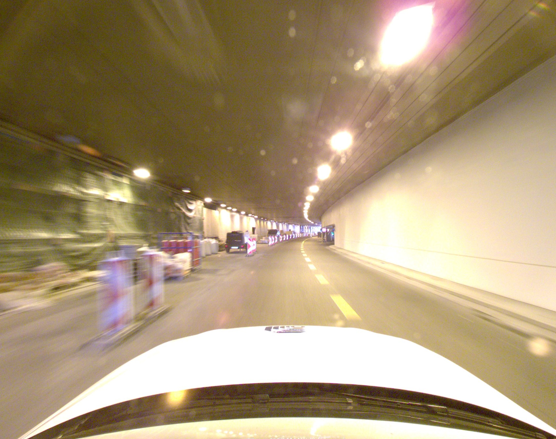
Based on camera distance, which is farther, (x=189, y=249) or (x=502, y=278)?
(x=189, y=249)

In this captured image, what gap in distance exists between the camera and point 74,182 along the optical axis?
8713 millimetres

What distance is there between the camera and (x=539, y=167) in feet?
14.5

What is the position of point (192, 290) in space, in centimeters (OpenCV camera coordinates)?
(-234, 192, 672)

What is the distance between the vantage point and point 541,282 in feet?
14.2

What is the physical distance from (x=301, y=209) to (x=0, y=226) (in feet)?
89.1

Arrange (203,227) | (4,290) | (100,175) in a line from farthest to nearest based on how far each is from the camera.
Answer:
(203,227) → (100,175) → (4,290)

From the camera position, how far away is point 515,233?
490 centimetres

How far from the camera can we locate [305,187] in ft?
53.2

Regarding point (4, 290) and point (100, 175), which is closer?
point (4, 290)

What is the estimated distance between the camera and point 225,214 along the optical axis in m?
27.7

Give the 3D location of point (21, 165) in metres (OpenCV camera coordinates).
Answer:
(-7.10, -1.47, 7.07)

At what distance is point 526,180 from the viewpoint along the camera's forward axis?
467cm

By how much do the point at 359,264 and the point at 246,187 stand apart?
8.34 meters

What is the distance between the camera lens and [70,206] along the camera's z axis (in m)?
8.54

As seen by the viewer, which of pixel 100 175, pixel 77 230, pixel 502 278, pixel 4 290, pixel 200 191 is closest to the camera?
pixel 502 278

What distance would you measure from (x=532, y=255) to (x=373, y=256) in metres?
8.58

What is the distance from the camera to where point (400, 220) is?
9859 mm

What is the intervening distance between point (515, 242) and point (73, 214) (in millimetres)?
12359

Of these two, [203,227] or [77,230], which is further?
[203,227]

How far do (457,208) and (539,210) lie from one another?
6.95 feet

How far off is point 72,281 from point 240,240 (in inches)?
490

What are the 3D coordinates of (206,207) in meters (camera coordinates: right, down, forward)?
(-7.04, -1.15, 24.85)
